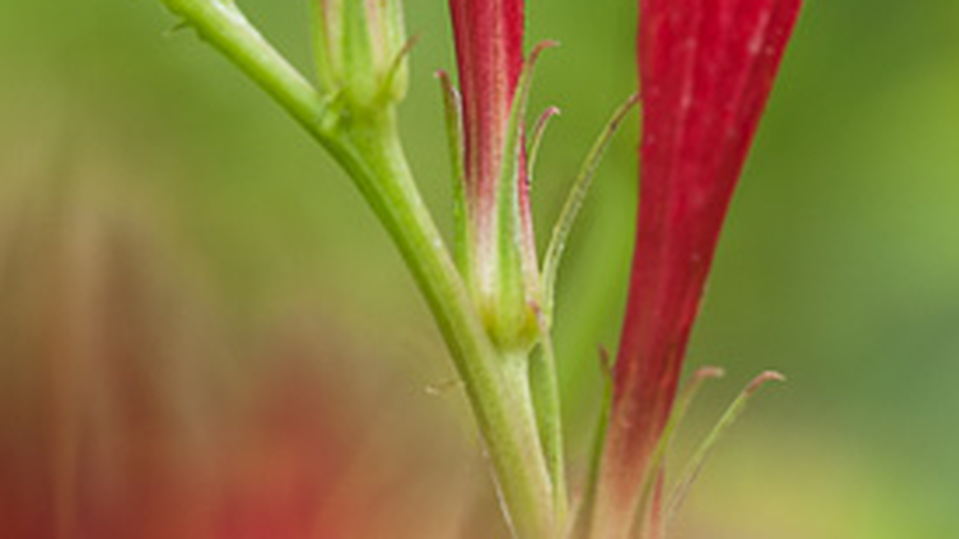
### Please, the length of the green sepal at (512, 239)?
11 mm

